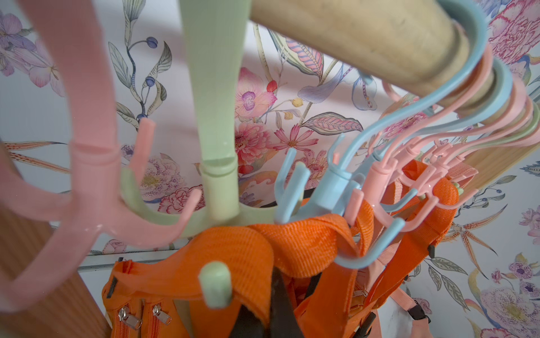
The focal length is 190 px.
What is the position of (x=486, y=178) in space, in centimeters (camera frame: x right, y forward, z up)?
(34.0, 29.4, -2.1)

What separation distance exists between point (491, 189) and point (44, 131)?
1.001m

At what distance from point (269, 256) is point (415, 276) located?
0.876m

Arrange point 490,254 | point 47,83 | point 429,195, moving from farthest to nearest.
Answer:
point 490,254 > point 47,83 > point 429,195

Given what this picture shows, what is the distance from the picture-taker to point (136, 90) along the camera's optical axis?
26.4 centimetres

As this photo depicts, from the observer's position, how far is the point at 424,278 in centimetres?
66.1

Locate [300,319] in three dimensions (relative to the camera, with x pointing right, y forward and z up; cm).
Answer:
(2.7, 15.3, -11.7)

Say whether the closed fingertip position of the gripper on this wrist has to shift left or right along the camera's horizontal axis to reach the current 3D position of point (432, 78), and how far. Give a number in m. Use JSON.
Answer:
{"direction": "right", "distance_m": 0.060}

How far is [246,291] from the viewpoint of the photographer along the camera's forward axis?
0.223ft

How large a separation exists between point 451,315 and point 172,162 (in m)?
0.907

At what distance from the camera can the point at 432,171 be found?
0.192 meters

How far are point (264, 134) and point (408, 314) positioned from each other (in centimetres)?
74.2

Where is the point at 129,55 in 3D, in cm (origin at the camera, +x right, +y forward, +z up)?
(-17.3, 23.6, 12.8)

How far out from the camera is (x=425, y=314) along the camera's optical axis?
0.647m

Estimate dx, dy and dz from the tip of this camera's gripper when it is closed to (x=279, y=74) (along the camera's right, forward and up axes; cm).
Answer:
(2.0, 20.7, 18.6)

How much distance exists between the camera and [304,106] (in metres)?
0.352

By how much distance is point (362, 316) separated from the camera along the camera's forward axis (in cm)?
26.1

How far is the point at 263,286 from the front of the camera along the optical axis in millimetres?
71

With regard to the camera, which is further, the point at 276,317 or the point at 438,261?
the point at 438,261

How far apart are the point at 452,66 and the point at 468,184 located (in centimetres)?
36.4

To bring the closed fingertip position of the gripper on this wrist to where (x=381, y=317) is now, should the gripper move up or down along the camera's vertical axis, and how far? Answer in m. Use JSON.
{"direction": "down", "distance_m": 0.388}

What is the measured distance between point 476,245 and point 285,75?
0.733 metres

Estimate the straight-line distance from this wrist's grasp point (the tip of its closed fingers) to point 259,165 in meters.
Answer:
0.332

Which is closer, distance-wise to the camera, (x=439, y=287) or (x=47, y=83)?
(x=47, y=83)

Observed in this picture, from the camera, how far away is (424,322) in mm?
566

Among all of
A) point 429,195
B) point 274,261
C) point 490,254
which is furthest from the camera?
point 490,254

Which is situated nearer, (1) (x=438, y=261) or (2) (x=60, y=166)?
(2) (x=60, y=166)
